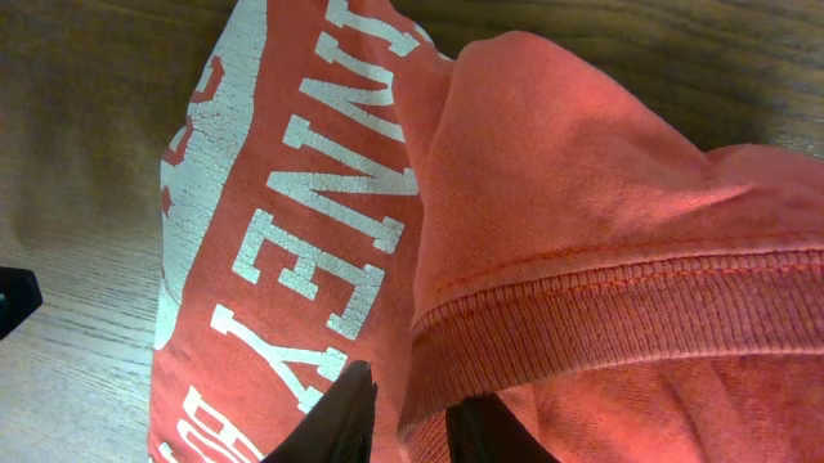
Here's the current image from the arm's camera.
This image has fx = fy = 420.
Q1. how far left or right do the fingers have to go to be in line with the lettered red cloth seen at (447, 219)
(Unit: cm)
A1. That's 0.8cm right.

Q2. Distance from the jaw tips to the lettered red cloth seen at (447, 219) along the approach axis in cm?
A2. 1.1cm ahead.

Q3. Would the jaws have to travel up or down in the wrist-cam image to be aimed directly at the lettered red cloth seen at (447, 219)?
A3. Direction: up.

